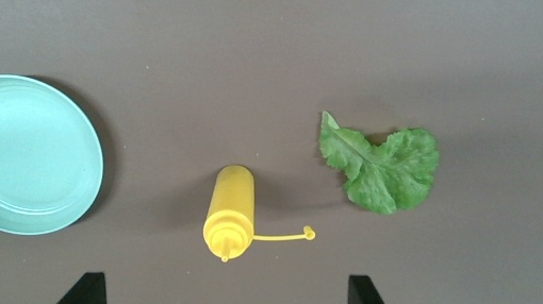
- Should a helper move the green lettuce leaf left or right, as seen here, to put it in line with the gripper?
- left
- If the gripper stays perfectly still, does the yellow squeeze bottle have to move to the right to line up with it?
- yes
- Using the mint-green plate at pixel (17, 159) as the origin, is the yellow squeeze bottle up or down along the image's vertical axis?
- down
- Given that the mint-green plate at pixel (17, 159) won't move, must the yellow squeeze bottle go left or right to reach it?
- left
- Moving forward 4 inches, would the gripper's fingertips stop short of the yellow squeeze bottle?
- yes
